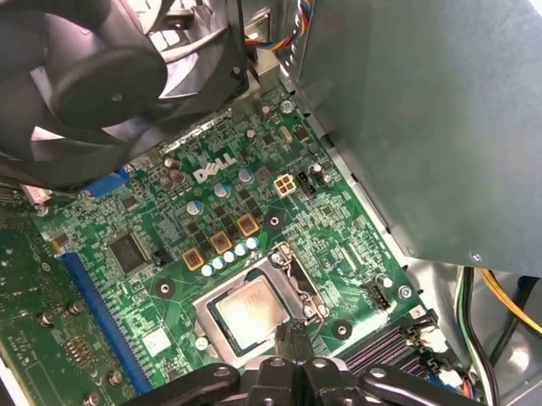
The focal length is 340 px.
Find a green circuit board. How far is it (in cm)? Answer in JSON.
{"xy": [337, 245], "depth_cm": 20.2}
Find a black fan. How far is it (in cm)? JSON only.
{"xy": [87, 101], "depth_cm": 10.1}
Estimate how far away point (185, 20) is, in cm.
13.3
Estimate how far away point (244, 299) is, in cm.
19.2
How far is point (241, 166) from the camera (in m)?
0.204
